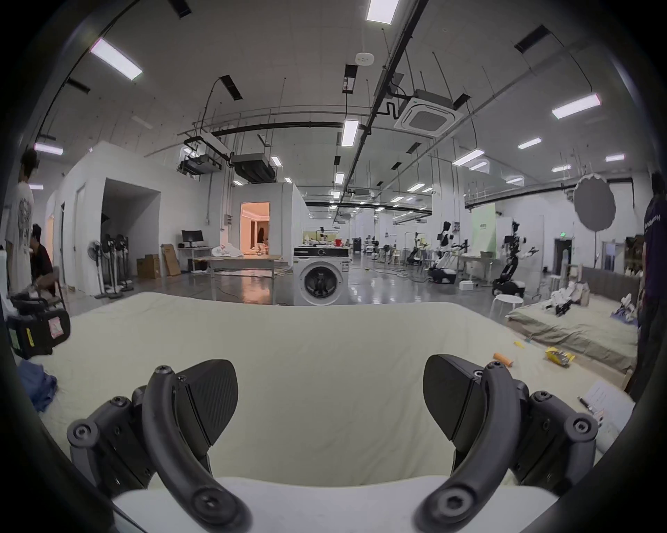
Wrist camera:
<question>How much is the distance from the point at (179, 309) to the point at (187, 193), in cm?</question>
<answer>That's roughly 627.1 centimetres.</answer>
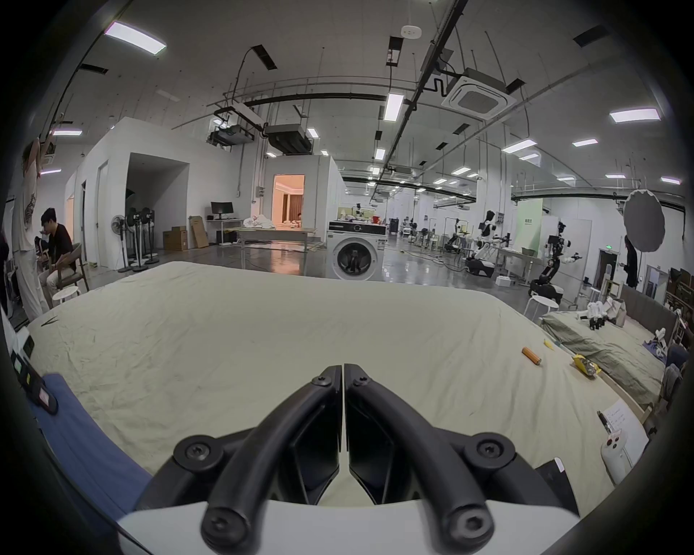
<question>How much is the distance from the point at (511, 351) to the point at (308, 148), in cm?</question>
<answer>That's roughly 744.7 centimetres.</answer>
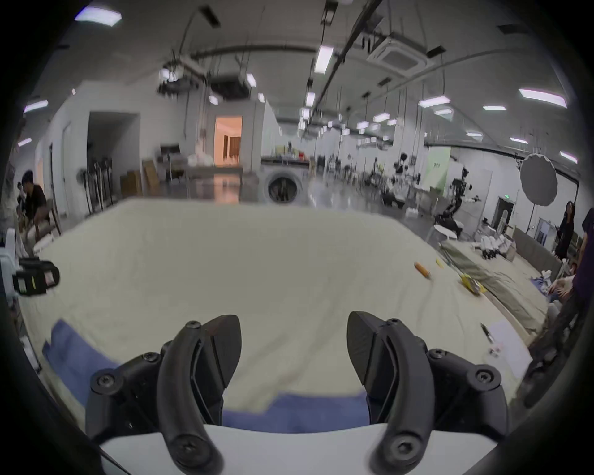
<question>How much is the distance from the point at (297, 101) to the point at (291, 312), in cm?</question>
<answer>That's roughly 918.3 centimetres.</answer>
